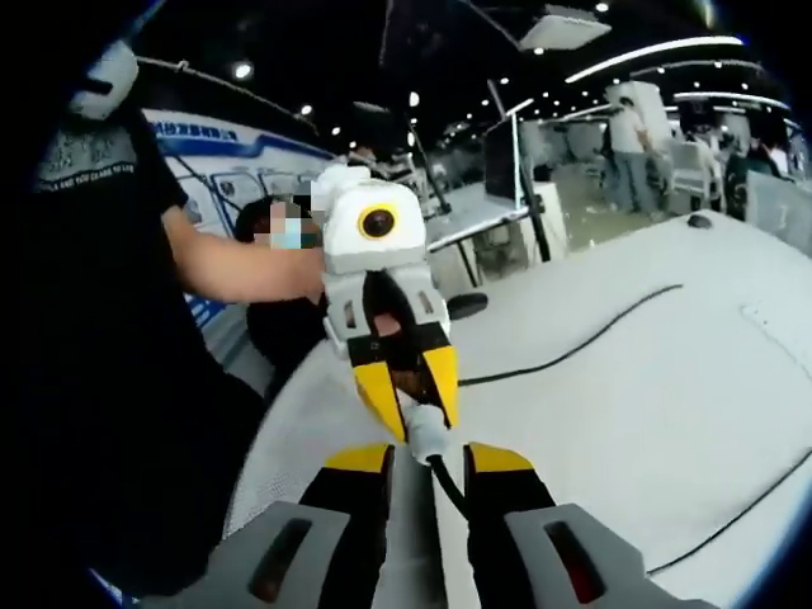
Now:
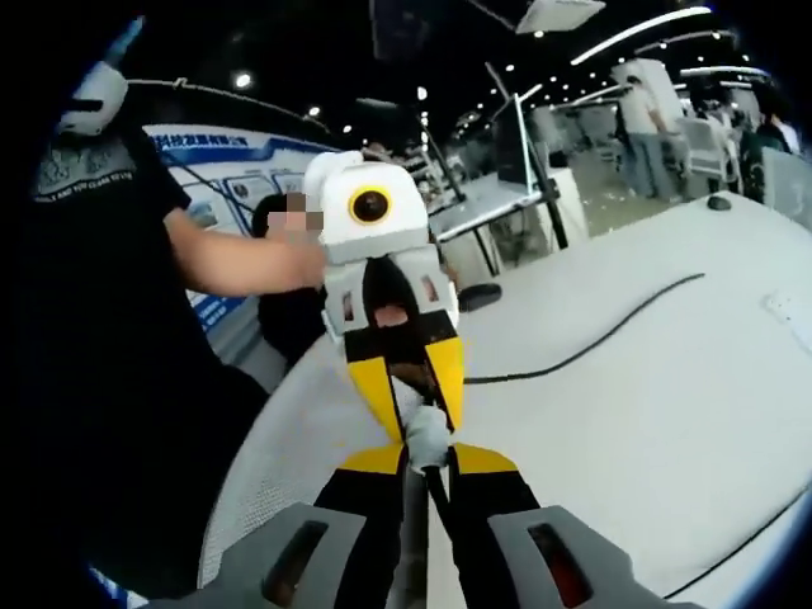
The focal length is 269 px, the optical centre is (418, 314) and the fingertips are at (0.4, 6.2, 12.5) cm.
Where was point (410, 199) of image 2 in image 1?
[413, 219]
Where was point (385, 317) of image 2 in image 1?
[381, 326]
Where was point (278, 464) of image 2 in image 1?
[287, 462]
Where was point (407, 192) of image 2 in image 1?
[412, 212]
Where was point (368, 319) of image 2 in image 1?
[370, 326]
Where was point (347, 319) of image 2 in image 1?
[349, 326]
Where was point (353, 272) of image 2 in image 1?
[354, 283]
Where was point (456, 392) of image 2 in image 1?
[451, 393]
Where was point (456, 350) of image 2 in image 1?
[450, 357]
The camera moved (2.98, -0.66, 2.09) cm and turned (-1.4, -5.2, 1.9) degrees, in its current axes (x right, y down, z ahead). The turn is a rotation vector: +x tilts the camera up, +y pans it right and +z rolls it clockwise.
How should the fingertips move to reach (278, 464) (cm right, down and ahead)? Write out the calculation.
In image 1: (287, 462)
Lens distortion: too large to triangulate
Depth ~ 21.4 cm
Right of the camera ~ -14.1 cm
Down from the camera ~ 15.2 cm
From the fingertips = (right, down, depth) - fingertips = (-14.1, 15.2, 21.4) - (0.4, 6.2, 12.5) = (-14.5, 9.0, 8.9) cm
If I closed now, would that point be between the fingertips? no
